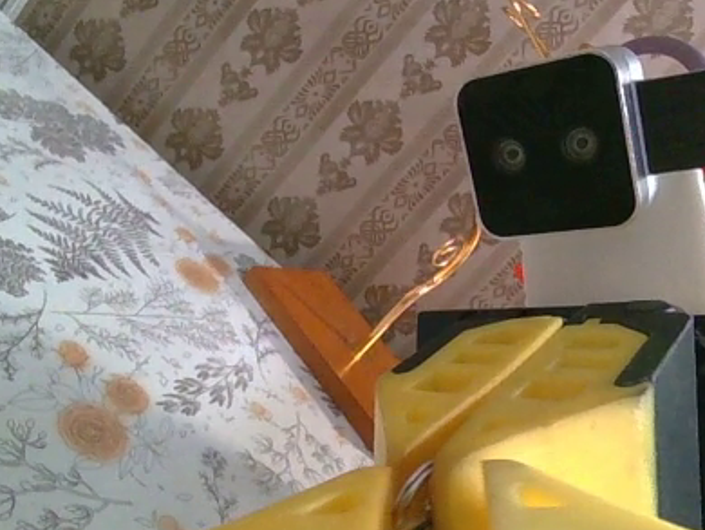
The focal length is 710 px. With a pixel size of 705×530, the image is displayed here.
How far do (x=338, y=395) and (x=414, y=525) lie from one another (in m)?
0.503

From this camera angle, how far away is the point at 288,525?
77 mm

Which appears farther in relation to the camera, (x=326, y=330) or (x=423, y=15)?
(x=423, y=15)

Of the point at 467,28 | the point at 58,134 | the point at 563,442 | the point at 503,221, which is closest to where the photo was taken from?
the point at 563,442

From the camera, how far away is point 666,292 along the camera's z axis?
17.0cm

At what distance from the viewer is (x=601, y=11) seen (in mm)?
654

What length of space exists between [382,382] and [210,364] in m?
0.403

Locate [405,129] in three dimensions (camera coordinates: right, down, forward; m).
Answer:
(0.056, -0.141, 0.725)

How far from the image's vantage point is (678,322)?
12.9 centimetres

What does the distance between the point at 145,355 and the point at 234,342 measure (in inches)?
3.69

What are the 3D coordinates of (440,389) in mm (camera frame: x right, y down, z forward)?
(15, 21, 120)

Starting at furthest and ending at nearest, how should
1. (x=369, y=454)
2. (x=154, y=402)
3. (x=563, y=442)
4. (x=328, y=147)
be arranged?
(x=328, y=147), (x=369, y=454), (x=154, y=402), (x=563, y=442)

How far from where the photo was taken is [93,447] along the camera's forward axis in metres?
0.388

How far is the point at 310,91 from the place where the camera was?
740 mm

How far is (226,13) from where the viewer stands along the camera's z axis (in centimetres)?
74.2

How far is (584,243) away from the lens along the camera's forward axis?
0.178m

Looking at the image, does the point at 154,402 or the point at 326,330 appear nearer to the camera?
the point at 154,402

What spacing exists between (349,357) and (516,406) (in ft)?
1.737

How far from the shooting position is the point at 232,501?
423 millimetres

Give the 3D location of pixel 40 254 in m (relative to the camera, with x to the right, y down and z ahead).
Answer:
(-0.203, -0.007, 0.482)

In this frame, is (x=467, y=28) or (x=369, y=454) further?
(x=467, y=28)

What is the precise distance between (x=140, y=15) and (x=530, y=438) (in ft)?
2.522

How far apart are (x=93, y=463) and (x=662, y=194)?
32.2cm
